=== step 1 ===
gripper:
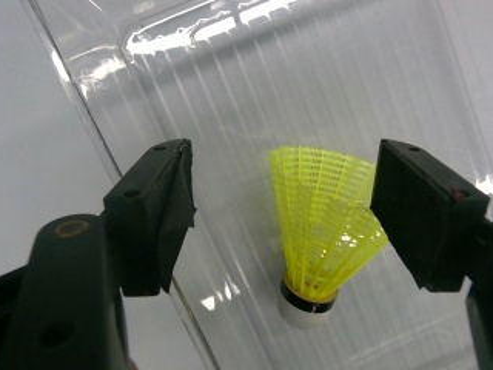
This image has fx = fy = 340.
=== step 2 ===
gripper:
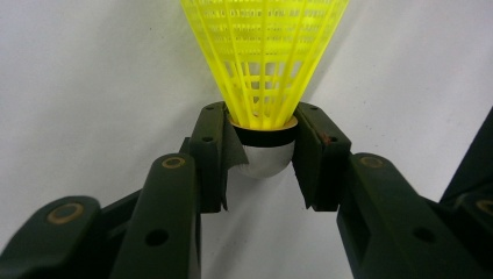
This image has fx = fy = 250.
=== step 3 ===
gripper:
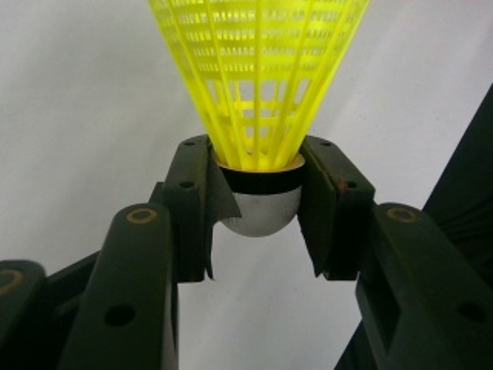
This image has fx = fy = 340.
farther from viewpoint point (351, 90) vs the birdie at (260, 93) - Point (351, 90)
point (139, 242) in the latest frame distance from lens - 0.06 m
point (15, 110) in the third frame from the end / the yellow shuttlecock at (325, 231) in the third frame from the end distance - 0.15 m
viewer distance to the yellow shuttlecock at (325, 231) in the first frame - 0.14 m
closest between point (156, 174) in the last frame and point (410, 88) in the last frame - Point (156, 174) in the last frame
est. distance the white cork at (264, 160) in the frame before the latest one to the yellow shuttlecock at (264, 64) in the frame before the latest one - 0.03 m
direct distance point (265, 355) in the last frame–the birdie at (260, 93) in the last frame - 0.15 m
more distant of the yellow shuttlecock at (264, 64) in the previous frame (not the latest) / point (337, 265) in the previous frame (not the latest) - Point (337, 265) in the previous frame (not the latest)
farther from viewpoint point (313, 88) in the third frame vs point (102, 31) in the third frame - Point (102, 31) in the third frame
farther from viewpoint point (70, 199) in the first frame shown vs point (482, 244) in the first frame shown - Point (70, 199) in the first frame shown
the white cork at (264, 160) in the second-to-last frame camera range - 0.08 m
